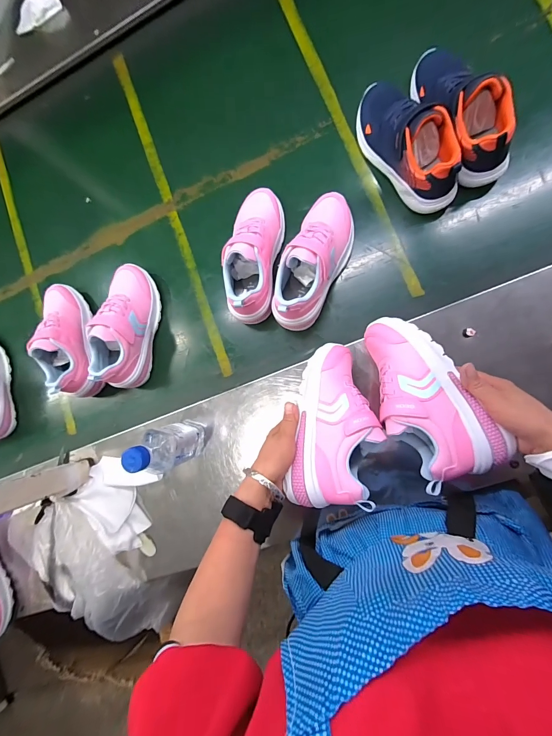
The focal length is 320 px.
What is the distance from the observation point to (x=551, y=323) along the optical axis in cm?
45.7

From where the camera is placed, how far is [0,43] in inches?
26.31

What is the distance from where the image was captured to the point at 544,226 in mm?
488

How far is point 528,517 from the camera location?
16.45 inches

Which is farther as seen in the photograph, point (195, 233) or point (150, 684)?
point (195, 233)

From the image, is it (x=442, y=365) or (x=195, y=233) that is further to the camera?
(x=195, y=233)

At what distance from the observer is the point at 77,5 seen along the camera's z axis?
658mm

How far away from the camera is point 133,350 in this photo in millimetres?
557

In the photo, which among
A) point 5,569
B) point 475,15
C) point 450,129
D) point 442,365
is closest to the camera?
point 442,365

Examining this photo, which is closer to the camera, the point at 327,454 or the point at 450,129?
the point at 327,454

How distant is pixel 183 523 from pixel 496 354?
1.894ft

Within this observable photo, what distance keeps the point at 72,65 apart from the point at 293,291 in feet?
2.072

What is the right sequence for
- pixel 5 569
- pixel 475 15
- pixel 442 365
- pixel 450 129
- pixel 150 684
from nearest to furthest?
1. pixel 150 684
2. pixel 442 365
3. pixel 450 129
4. pixel 475 15
5. pixel 5 569

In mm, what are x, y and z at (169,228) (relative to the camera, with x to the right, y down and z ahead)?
(-207, -270, 614)

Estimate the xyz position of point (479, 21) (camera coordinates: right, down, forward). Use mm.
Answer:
(322, -548, 501)

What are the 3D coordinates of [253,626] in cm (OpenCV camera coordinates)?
(-3.3, 38.6, 47.3)

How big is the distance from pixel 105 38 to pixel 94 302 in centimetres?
48.3

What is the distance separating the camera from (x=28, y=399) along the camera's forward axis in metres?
0.703

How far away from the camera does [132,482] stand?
569 mm

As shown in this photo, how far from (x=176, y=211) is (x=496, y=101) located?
53.5 cm

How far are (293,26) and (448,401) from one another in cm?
71.6

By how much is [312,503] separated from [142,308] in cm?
43.7

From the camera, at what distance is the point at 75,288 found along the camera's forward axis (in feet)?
2.056
